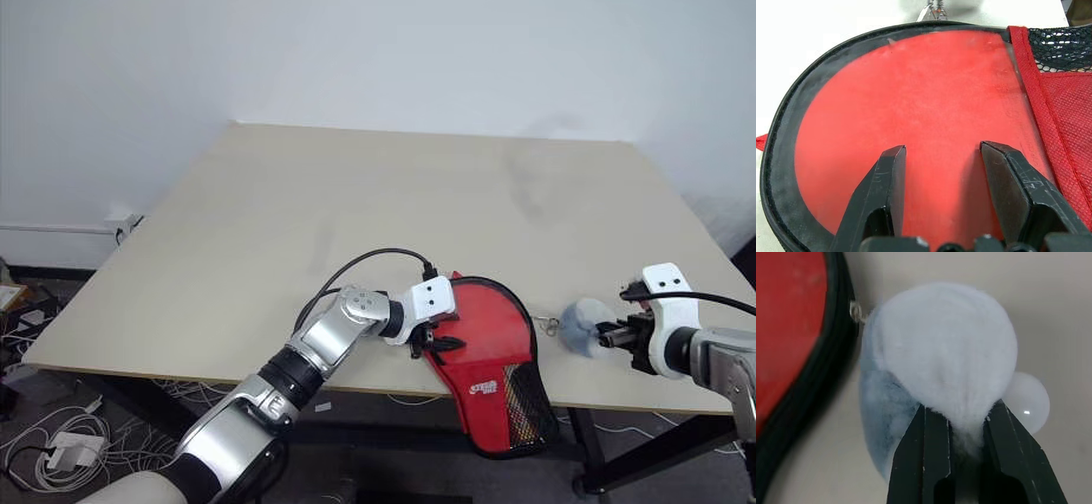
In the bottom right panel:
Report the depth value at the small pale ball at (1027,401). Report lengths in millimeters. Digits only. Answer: 105
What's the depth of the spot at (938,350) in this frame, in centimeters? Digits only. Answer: 7.8
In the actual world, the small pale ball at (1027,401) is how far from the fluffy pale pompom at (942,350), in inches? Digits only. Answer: 1.8
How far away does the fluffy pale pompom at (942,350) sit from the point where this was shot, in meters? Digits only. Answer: 0.078
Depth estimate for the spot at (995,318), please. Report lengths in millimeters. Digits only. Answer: 84
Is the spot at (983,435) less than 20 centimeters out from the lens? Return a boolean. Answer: True
